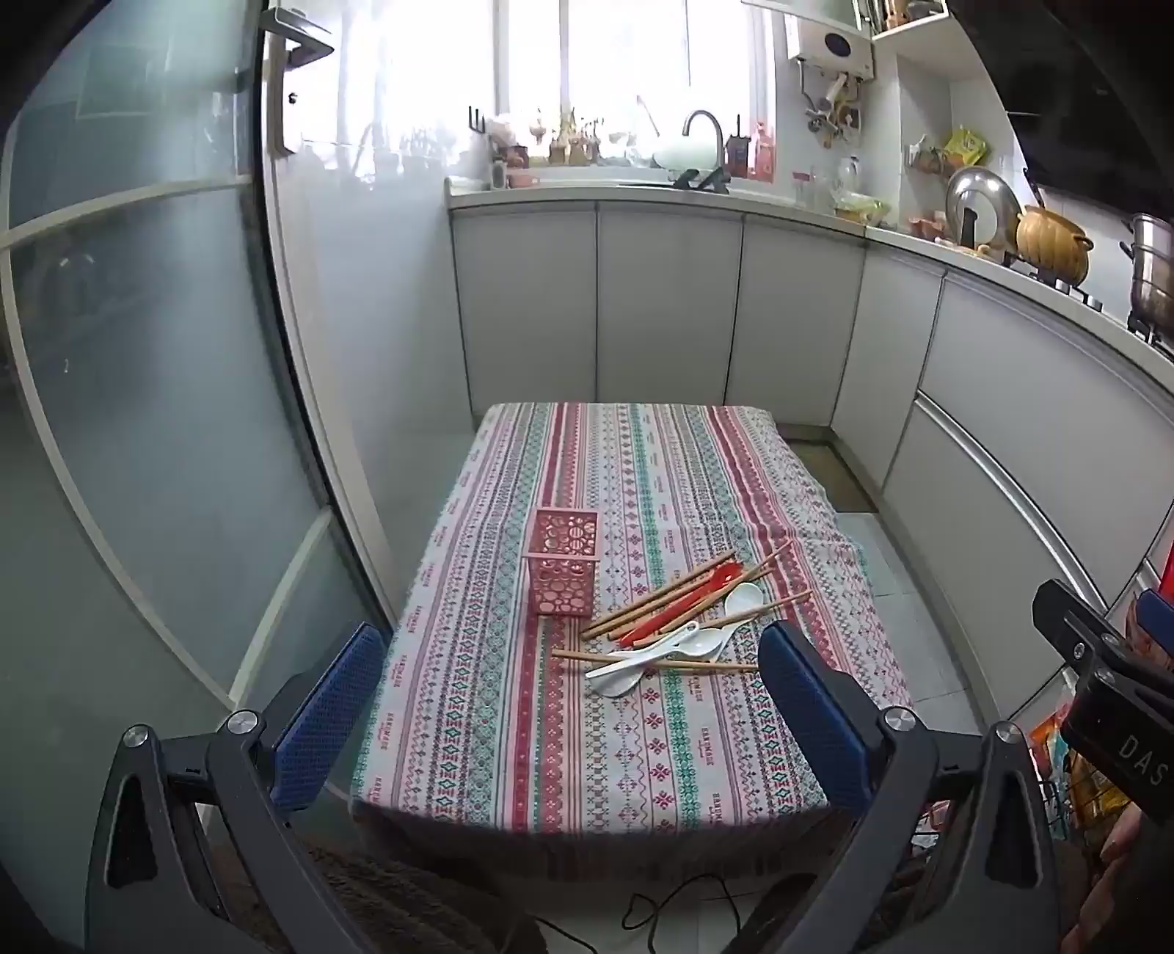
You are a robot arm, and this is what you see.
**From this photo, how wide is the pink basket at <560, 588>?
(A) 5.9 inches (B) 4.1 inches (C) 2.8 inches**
C

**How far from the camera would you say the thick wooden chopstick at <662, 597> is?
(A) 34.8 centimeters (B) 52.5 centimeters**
B

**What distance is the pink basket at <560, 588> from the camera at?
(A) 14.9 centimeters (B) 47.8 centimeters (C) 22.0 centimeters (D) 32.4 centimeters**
B

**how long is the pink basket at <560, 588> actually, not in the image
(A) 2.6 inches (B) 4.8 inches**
B

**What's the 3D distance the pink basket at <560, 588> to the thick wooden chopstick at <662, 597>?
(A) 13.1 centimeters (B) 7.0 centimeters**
A

